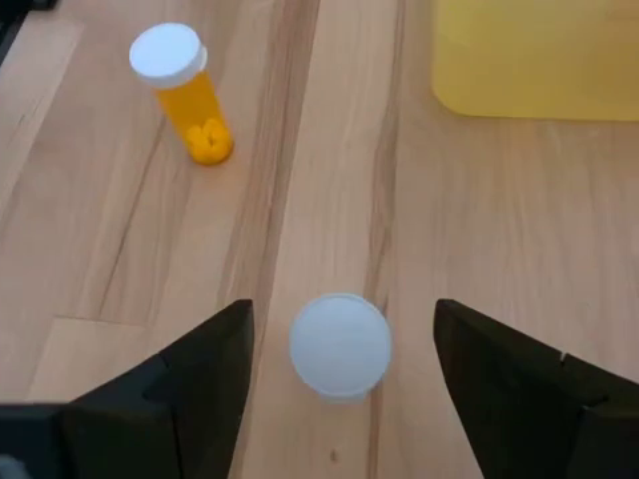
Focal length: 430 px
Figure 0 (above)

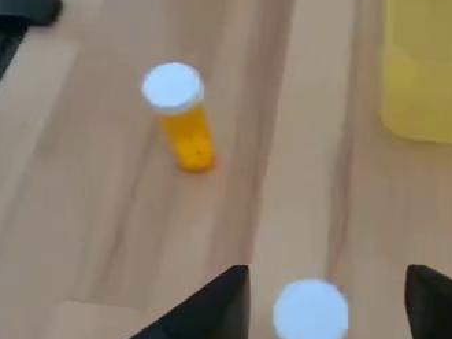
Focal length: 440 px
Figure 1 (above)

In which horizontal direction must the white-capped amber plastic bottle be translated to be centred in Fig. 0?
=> Right.
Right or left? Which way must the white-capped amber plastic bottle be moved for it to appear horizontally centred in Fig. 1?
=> Left.
